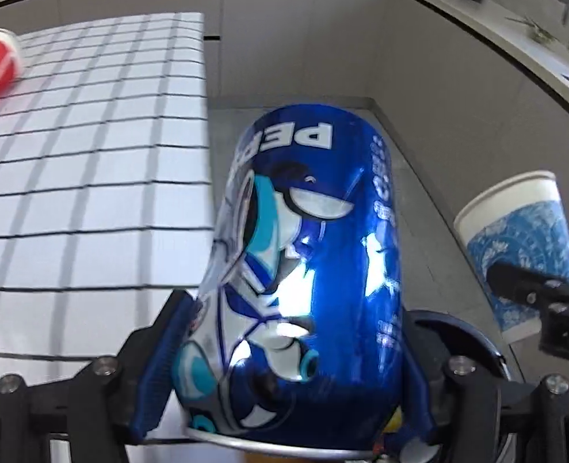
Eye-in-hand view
**Question:** Along the camera's depth axis, how much farther is the cup at (521, 251) than the blue Pepsi can at (308, 274)? Use cm.
**Answer:** 5.3 cm

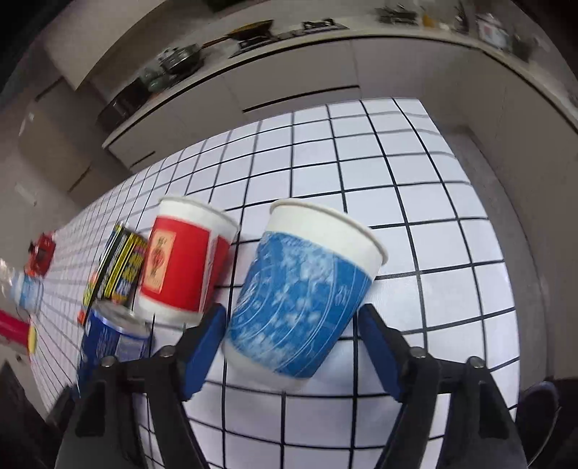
**Question:** Along the camera's depth axis, how much farther is point (139, 200) than the blue-patterned paper cup at (303, 299)? Use cm.
**Answer:** 19.9 cm

